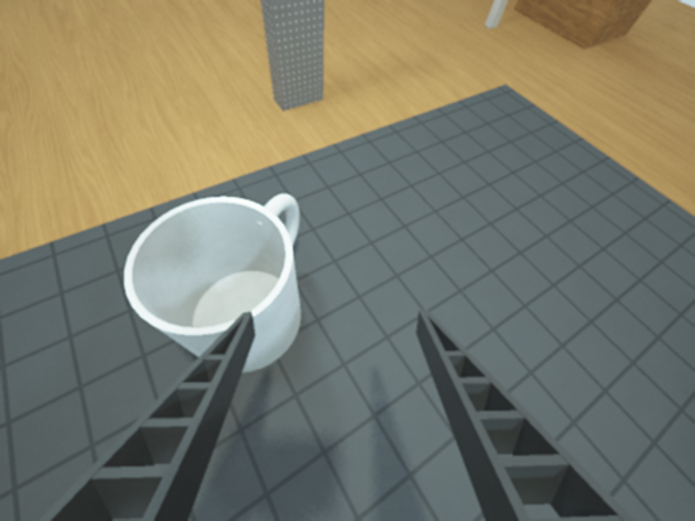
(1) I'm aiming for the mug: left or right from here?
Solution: left
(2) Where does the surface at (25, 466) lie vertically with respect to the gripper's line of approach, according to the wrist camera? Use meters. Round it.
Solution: down 0.11
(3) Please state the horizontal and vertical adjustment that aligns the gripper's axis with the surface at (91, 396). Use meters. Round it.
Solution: left 0.16; down 0.09
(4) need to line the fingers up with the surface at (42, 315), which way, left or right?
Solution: left
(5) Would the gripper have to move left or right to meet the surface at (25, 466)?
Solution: left
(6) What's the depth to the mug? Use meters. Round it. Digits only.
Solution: 0.24
